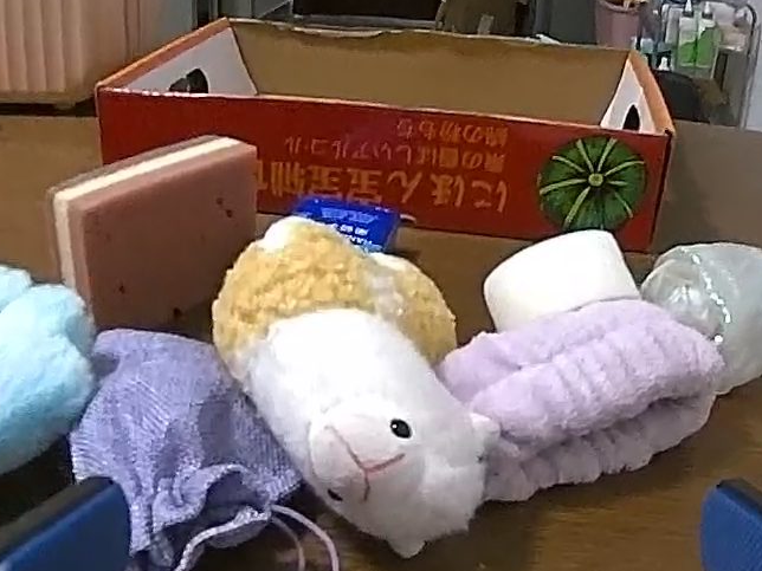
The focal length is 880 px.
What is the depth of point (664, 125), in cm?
46.6
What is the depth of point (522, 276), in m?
0.339
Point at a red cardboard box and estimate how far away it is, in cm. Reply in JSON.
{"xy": [491, 137], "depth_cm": 45.9}
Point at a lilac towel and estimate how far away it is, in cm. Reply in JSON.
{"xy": [596, 388], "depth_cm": 28.6}
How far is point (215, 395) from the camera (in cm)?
27.5
